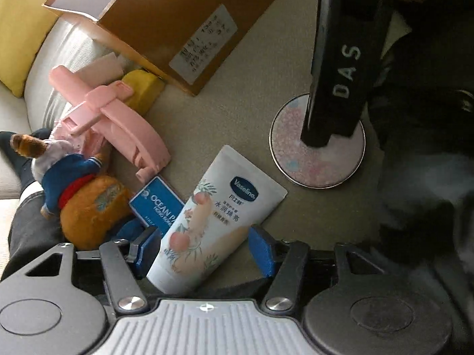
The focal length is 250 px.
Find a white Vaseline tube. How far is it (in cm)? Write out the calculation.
Position in the image: (215, 219)
Edge pixels: (182, 208), (235, 250)
Size in pixels = √((235 - 182)² + (250 - 208)²) = 68 px
Real size ≈ 4.8 cm
Depth = focal length × real size / size in pixels = 250 × 4.8 / 68 = 17.6 cm
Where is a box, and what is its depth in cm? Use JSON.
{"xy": [178, 13], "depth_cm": 15.5}
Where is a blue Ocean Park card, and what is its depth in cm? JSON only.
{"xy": [158, 205], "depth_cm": 19.7}
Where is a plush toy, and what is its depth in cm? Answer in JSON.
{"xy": [77, 192], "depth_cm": 18.8}
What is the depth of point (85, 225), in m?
0.176
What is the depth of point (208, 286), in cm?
16.8
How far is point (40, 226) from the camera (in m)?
0.189
